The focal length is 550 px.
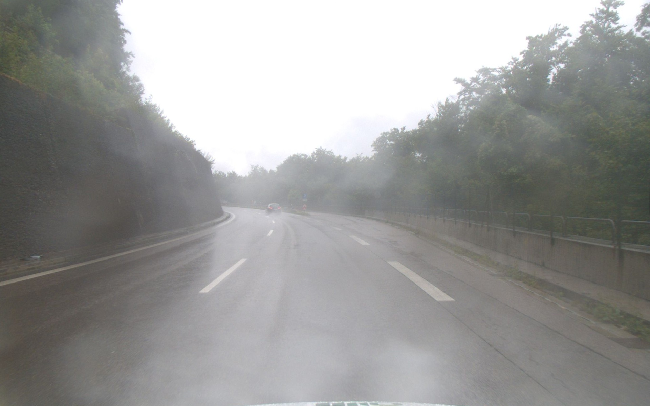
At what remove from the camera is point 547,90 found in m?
45.0

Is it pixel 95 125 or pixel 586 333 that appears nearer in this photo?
pixel 586 333

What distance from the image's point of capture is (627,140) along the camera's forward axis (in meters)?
17.1

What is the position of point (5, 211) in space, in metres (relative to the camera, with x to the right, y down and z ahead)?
(-8.20, 0.28, 13.81)

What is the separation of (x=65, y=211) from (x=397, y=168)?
6192cm

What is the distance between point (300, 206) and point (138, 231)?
163 feet

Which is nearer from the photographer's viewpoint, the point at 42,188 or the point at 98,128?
the point at 42,188

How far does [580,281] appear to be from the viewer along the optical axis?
9.89 m

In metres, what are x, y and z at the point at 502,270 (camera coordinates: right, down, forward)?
(3.90, 1.52, 12.41)

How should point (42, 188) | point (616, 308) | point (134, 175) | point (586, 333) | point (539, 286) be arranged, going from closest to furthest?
point (586, 333) → point (616, 308) → point (539, 286) → point (42, 188) → point (134, 175)

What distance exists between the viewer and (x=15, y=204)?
561 inches

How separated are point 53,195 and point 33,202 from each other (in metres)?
1.79

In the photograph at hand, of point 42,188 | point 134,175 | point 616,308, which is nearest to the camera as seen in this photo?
point 616,308

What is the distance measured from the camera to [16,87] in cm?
1613

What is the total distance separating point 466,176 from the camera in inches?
1798

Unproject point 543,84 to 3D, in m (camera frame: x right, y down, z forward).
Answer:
(16.53, -8.54, 42.29)

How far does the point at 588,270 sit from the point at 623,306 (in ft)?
9.72

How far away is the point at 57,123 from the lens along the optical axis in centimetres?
1834

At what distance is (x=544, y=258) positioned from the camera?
481 inches

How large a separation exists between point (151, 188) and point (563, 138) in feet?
66.7

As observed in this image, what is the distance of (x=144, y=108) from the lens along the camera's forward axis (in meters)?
32.8

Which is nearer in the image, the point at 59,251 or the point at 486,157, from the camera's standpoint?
the point at 59,251

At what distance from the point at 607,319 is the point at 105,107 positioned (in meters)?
24.8
